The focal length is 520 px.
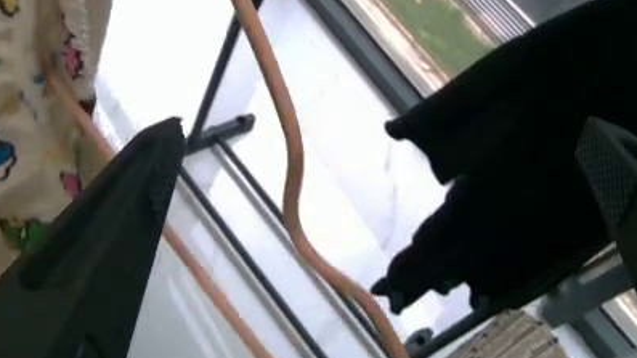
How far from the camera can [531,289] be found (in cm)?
83.1

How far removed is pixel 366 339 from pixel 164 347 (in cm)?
47.1

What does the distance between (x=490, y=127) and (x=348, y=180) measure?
2.930 feet

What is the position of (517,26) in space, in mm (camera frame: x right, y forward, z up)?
(576, 1455, 443)

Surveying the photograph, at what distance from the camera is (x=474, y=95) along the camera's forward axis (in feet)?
2.080

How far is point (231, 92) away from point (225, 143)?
212 mm

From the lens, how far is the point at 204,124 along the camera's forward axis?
132.1 cm

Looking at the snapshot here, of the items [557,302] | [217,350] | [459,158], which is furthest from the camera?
[557,302]

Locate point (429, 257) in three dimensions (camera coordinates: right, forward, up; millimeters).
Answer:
(179, 844, -126)

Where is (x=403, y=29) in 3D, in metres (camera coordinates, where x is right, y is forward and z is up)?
(0.292, 1.750, 0.516)

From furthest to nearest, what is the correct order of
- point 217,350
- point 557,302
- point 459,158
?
point 557,302 → point 217,350 → point 459,158

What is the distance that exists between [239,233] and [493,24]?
959mm

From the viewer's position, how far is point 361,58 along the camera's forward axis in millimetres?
1831

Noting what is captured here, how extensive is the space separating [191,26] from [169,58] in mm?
175

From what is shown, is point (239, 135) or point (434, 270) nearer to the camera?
point (434, 270)

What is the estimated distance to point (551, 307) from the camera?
5.048 ft

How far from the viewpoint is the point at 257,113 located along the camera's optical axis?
5.077 feet

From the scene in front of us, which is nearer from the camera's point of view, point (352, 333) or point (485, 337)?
point (485, 337)

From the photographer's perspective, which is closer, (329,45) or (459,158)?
(459,158)

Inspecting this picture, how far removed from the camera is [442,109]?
2.164 feet

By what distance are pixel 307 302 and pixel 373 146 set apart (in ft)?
1.908

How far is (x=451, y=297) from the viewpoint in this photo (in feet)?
4.749

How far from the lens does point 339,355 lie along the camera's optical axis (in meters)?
1.245
